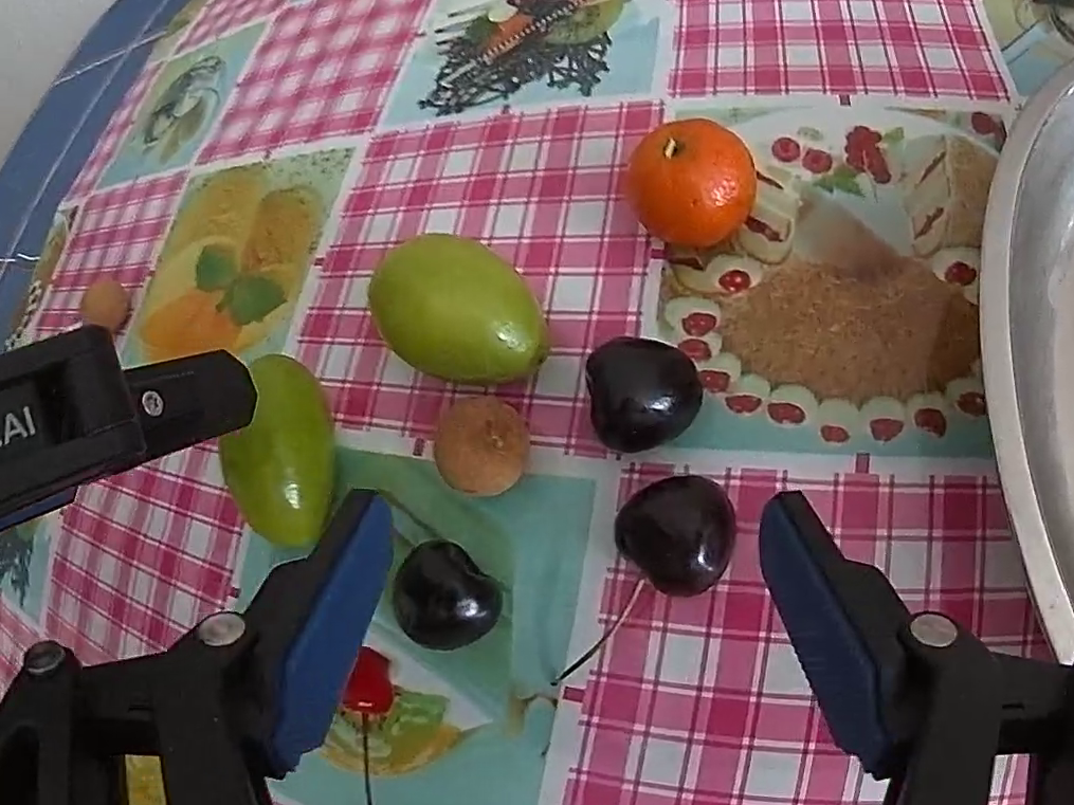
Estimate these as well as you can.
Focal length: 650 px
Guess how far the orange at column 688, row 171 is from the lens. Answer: 0.161 m
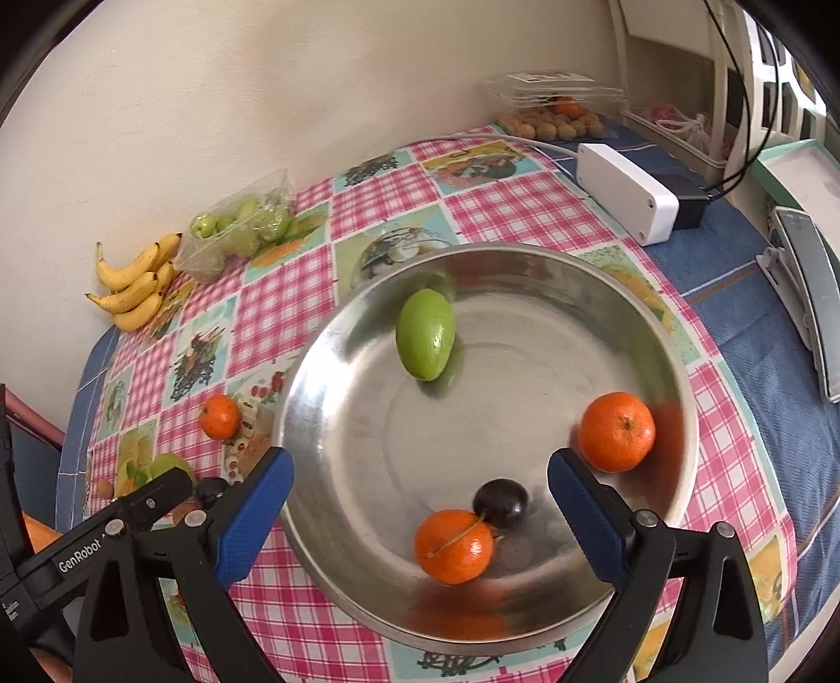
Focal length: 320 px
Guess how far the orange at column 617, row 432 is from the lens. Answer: 0.122 m
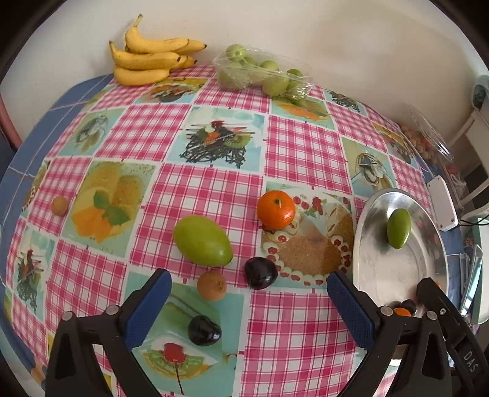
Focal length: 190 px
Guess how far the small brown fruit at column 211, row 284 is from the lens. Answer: 0.138 m
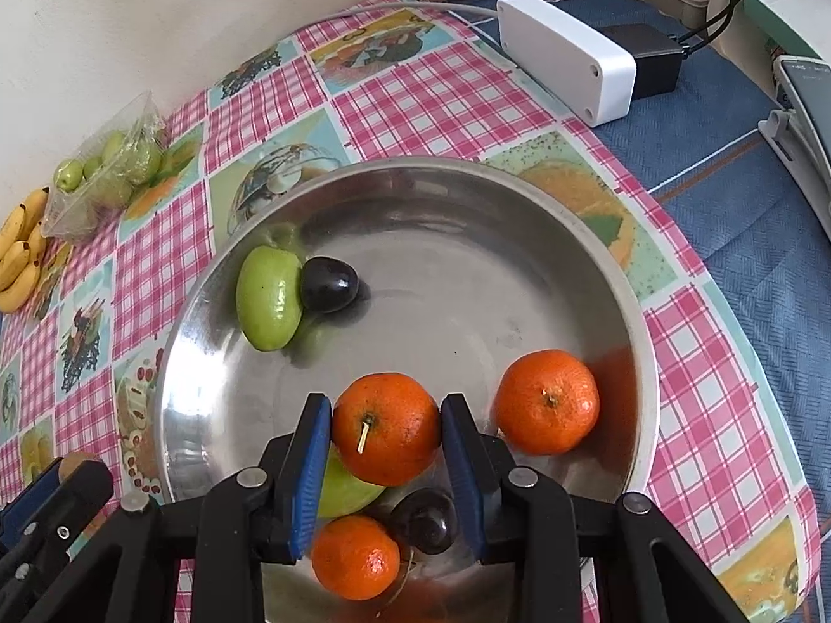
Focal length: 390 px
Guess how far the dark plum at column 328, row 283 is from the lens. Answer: 0.186 m
